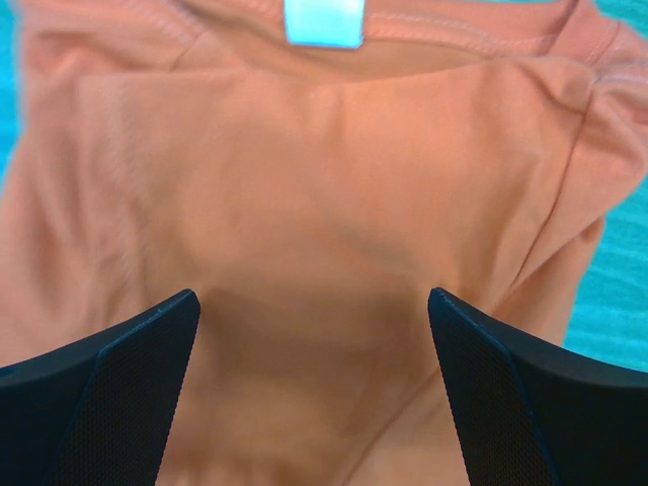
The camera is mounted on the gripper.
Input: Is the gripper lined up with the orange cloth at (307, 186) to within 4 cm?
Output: Yes.
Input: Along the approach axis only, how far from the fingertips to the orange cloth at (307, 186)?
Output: Depth-wise, along the approach, the orange cloth at (307, 186) lies in front of the fingers by 4.2 cm.
